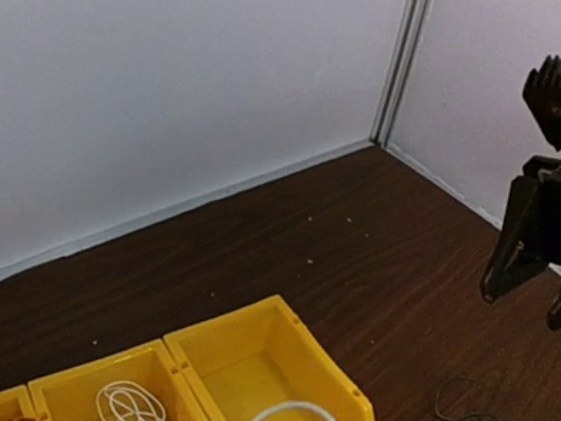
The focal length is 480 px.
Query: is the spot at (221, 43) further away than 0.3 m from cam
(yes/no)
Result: yes
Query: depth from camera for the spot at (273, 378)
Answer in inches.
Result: around 18.0 in
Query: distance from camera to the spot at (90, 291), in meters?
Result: around 0.507 m
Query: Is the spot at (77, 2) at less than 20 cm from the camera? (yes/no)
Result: no
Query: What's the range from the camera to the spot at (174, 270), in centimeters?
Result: around 55.7 cm
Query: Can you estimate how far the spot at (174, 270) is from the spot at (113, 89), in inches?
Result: around 8.8 in
